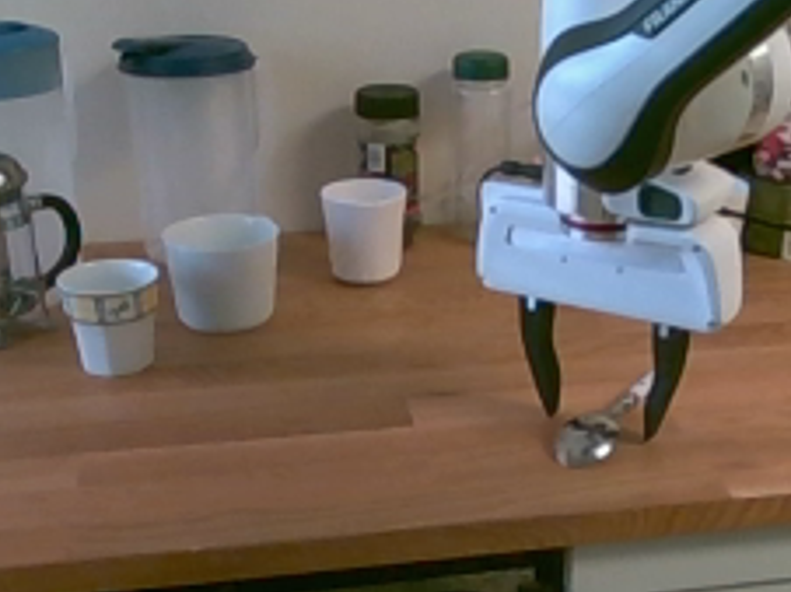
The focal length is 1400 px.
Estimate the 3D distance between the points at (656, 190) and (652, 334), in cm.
11.5
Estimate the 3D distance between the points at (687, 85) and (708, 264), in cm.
19.3
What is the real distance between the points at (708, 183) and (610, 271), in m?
0.09
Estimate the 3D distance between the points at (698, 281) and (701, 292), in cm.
0.8
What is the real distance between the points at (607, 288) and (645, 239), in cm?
5.2
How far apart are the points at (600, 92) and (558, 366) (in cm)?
31.6
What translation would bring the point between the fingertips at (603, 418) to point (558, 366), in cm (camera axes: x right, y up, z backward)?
-3.4, 4.0, -0.7
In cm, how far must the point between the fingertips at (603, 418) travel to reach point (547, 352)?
6.6
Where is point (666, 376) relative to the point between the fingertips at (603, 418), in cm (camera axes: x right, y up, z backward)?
3.8, 3.1, 6.0
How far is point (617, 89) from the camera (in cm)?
77.9
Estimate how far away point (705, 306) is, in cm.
94.6
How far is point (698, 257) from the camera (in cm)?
92.9
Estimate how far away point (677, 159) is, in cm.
82.0
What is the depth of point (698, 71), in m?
0.75
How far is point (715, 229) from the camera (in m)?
0.93
